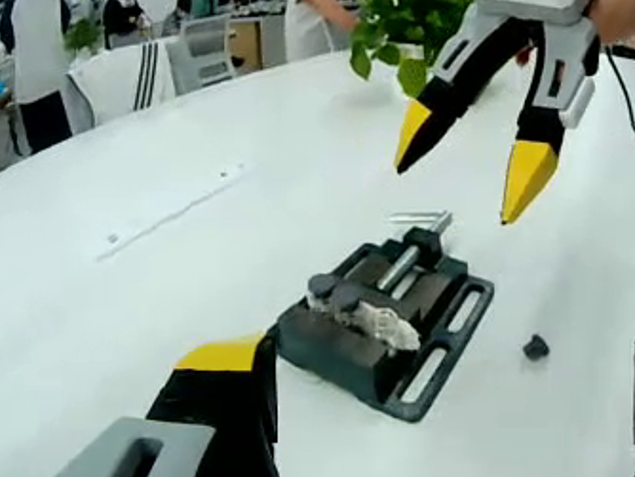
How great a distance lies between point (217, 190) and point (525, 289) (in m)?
0.419

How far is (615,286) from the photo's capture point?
29.4 cm

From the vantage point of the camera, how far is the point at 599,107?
71.3cm

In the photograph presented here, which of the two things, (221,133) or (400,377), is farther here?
(221,133)

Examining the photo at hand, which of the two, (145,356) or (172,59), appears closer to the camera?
(145,356)

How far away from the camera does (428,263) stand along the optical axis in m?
0.336

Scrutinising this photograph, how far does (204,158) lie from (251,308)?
1.268 feet

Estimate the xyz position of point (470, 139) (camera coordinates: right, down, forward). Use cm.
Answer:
(25.1, -16.3, 61.5)

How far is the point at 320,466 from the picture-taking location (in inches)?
9.02

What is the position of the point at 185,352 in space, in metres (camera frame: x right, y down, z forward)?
(-0.118, 0.098, 0.324)

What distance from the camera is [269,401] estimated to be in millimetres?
105

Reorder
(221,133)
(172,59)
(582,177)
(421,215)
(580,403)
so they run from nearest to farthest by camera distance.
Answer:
1. (580,403)
2. (421,215)
3. (582,177)
4. (221,133)
5. (172,59)

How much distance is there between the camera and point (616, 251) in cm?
33.1

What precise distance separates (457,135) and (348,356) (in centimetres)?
51.4

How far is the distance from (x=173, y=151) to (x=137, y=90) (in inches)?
18.28

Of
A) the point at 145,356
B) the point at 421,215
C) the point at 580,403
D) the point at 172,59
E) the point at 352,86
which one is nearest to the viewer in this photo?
the point at 580,403

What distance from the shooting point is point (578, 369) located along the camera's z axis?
0.240m

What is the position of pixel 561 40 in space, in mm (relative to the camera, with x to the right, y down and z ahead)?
(140, -117, 184)

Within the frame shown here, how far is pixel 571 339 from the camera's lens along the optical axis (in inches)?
10.40

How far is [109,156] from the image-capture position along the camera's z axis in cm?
74.5

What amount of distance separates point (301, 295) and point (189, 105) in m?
0.811

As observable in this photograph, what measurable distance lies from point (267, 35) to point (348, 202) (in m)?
4.536

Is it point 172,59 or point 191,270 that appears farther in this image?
point 172,59
